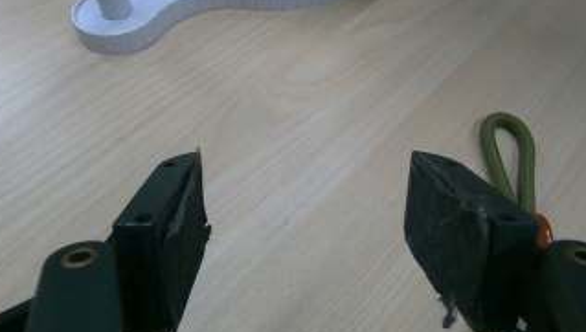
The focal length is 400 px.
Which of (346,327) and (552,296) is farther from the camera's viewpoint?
(346,327)

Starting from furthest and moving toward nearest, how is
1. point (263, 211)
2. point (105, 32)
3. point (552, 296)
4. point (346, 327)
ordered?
1. point (105, 32)
2. point (263, 211)
3. point (346, 327)
4. point (552, 296)

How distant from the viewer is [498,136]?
0.229 metres

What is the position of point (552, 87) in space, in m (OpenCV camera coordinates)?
(0.162, -0.050, 0.256)

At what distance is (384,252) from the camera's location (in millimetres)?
185

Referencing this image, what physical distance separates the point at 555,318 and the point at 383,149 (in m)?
0.161

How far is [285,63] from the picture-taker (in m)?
0.251

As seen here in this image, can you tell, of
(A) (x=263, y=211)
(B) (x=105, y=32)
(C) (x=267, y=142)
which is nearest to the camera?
(A) (x=263, y=211)

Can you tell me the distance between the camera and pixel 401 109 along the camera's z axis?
0.236 metres

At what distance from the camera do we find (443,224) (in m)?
0.085

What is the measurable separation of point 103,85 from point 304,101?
120 millimetres

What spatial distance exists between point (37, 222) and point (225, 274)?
3.64 inches

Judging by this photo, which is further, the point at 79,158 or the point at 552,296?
the point at 79,158

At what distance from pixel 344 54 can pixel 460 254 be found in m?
0.201

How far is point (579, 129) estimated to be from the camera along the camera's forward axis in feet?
0.777

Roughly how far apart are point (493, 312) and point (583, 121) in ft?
0.719

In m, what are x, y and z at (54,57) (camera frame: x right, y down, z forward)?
(-0.152, -0.069, 0.241)

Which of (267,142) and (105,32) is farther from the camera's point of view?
(105,32)

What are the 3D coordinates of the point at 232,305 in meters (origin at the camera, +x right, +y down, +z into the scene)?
(-0.026, 0.058, 0.167)

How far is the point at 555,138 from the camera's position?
23.2cm

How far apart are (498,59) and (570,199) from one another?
0.342 ft

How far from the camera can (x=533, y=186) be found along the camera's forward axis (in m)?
0.206

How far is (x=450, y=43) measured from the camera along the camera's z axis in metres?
0.273
